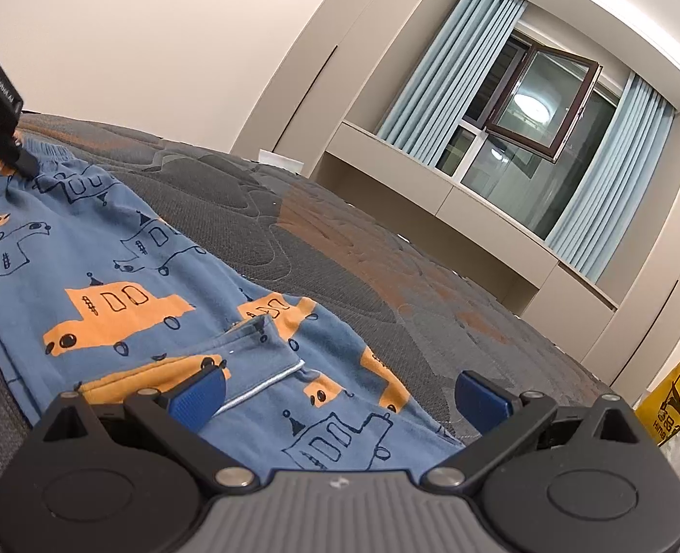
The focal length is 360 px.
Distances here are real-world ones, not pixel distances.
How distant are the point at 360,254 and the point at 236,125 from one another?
5.522 feet

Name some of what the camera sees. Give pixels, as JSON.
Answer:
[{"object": "yellow bag", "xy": [676, 401]}, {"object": "curtained window", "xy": [530, 124]}]

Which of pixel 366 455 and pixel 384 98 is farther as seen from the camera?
pixel 384 98

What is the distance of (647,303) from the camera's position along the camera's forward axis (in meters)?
1.449

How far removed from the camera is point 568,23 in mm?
1626

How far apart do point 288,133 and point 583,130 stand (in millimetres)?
2243

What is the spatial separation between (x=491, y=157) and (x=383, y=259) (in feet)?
6.801

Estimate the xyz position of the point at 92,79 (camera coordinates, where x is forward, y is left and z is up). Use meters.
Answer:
(1.029, 1.008, 0.808)

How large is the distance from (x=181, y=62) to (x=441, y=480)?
72.08 inches

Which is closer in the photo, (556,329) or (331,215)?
(331,215)

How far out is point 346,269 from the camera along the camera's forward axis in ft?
1.667

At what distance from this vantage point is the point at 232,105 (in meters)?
1.807

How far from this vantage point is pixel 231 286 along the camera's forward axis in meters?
0.233

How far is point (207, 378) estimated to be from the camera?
0.375 ft

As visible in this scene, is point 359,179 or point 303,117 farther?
point 359,179

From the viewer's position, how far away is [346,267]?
1.719 ft

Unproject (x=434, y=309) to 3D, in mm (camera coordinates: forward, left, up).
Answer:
(598, -162, -57)

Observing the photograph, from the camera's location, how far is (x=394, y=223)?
7.156 feet
